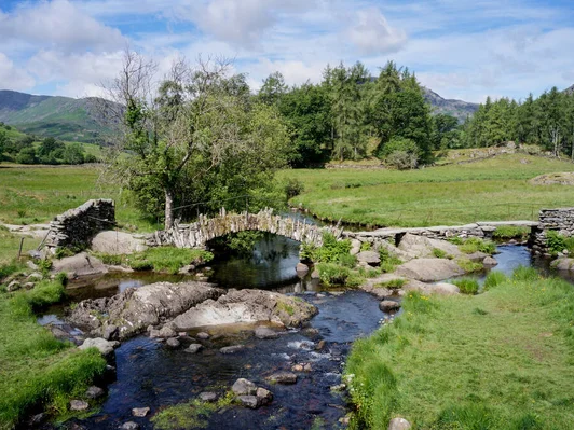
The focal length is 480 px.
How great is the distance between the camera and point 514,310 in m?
21.2

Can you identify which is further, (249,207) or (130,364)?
(249,207)

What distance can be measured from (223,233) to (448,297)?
18205 mm

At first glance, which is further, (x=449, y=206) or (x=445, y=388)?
(x=449, y=206)

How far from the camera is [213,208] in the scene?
40.9 meters

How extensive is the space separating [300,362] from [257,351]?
2.09 m

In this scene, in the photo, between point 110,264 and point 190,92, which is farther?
point 190,92

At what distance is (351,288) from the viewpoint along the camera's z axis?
30.2 metres

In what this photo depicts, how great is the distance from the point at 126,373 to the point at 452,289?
1777 centimetres

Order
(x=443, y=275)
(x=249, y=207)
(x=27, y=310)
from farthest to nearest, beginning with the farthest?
(x=249, y=207) → (x=443, y=275) → (x=27, y=310)

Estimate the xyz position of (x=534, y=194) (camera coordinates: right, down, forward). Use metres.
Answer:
(32.99, -2.74, 64.46)

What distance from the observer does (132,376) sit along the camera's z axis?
17.9 m

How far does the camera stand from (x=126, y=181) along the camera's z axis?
3590 centimetres

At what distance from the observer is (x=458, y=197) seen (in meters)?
64.7

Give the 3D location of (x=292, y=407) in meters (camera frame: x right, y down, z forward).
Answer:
(0.19, 6.33, 15.74)

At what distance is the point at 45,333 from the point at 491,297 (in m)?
20.3

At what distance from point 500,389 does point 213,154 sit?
29.2 metres

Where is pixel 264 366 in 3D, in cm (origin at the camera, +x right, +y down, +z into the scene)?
(-87, 595, 1879)

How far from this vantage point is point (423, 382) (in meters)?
15.0

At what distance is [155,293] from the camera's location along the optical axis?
24.8 m

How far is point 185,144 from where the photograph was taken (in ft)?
121

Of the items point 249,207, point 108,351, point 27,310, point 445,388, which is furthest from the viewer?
point 249,207

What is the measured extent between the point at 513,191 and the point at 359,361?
58.8 metres
